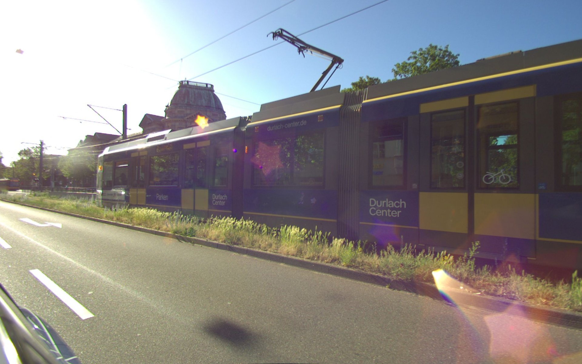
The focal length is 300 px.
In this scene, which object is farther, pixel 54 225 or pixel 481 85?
pixel 54 225

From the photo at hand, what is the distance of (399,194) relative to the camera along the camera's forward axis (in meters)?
5.34

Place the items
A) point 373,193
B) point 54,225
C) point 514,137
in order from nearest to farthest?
point 514,137, point 373,193, point 54,225

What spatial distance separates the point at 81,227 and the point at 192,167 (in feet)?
14.2

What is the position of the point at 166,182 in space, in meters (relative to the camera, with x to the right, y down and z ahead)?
(-4.35, 0.06, 10.93)

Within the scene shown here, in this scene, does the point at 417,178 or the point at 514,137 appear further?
the point at 417,178

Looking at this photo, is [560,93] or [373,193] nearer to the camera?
[560,93]

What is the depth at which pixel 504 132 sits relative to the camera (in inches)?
173

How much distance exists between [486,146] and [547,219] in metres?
1.22

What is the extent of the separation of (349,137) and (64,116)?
2152cm

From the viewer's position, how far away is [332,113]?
643 centimetres

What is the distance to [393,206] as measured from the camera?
539 centimetres

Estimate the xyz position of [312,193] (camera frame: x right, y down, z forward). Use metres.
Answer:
(0.57, 0.27, 6.56)

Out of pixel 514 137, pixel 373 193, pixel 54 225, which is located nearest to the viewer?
pixel 514 137

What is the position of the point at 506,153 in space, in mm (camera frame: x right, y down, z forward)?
(3157, -389, 4333)

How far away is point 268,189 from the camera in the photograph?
24.5 feet

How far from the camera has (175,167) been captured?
10568 mm

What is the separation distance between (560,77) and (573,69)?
0.17m

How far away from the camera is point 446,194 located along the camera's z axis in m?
4.84

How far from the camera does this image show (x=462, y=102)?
188 inches

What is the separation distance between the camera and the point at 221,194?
28.8ft

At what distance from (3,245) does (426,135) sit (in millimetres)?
9647

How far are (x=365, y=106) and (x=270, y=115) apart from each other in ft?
8.52
